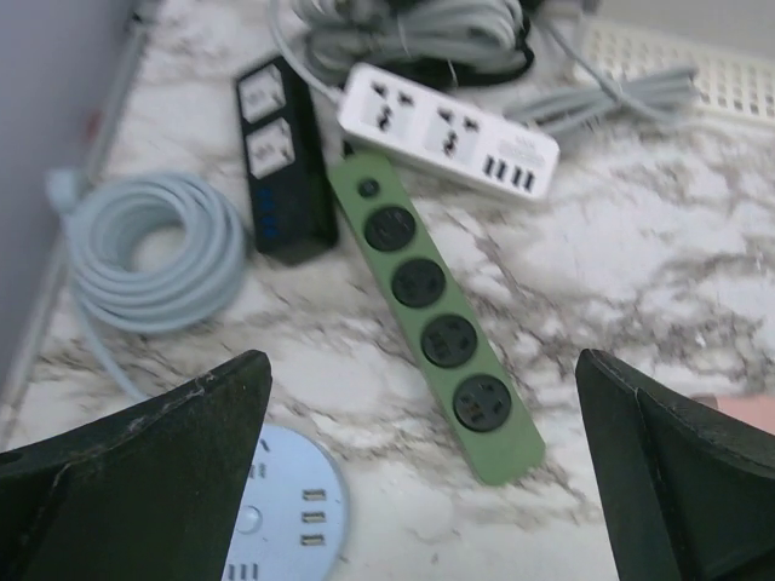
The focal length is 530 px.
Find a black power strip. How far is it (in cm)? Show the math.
Position in the image: (287, 182)
Opposite edges: (246, 165), (322, 156)
Apparent size = sqrt((322 - 246)^2 + (165 - 156)^2) = 77 px
Actual size: about 5.5 cm
Depth = focal length * actual size / apparent size = 530 * 5.5 / 77 = 37.9 cm
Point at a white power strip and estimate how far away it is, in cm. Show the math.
Position in the image: (437, 133)
Opposite edges: (344, 97), (550, 178)
Apparent size = sqrt((550 - 344)^2 + (178 - 97)^2) = 221 px
Actual size: about 15.8 cm
Depth = focal length * actual size / apparent size = 530 * 15.8 / 221 = 37.9 cm
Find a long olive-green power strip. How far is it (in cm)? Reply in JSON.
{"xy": [483, 410], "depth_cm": 32.6}
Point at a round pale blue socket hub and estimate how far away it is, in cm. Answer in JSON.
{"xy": [291, 519], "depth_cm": 29.8}
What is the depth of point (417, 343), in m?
0.34
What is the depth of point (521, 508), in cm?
33.7
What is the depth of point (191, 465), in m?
0.10
